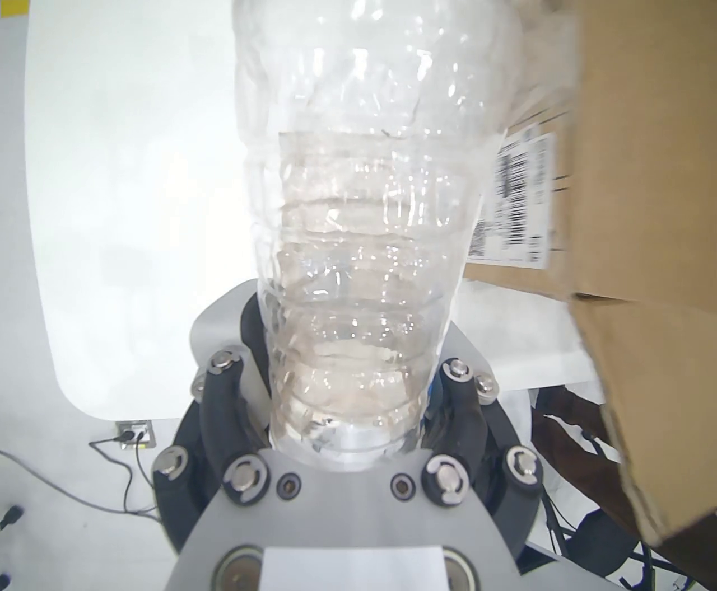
In camera coordinates, pixel x=624, y=343 has a depth of 13 cm.
Between pixel x=167, y=404 and pixel x=121, y=564, the nearer to the camera turns out to be pixel x=167, y=404.
For pixel x=555, y=181 versus pixel x=61, y=212, closer to the camera is pixel x=555, y=181.
